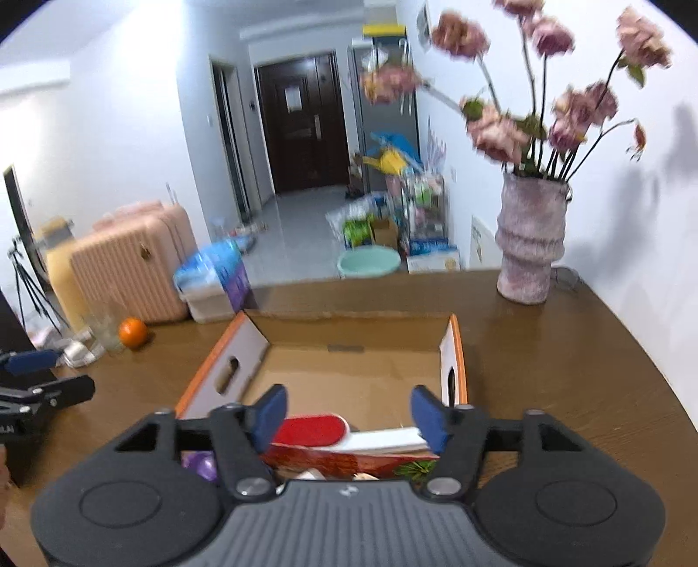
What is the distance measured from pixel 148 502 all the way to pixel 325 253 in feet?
9.173

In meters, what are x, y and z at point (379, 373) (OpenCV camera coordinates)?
(0.041, 0.083, 0.459)

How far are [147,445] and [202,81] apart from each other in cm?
353.9

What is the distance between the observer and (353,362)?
1.584ft

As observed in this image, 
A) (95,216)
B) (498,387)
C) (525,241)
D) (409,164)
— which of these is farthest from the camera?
(95,216)

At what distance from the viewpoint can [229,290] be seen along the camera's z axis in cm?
59.9

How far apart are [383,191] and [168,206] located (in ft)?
8.689

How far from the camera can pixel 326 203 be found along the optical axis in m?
4.034

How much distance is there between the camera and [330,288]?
67.7 centimetres

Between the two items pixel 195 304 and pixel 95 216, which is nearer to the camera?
pixel 195 304

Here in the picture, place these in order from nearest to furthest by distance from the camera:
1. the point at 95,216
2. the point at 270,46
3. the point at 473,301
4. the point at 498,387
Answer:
the point at 498,387 → the point at 473,301 → the point at 95,216 → the point at 270,46

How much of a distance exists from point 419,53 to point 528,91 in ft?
5.804

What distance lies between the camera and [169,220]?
55.5 cm

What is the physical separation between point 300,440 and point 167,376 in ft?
1.010

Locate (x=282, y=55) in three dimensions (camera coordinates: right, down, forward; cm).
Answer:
(-96.3, -366.1, 340.3)

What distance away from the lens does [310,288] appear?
2.249 ft

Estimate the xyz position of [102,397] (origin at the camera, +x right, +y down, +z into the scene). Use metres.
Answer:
(-0.464, 0.154, 0.460)

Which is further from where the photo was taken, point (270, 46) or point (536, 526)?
point (270, 46)

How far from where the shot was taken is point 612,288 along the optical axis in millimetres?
501

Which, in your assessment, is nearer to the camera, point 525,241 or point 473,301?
point 525,241

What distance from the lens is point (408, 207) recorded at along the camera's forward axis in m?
2.032

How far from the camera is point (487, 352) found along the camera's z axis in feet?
1.537

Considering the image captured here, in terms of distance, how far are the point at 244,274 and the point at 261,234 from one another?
2.875 m
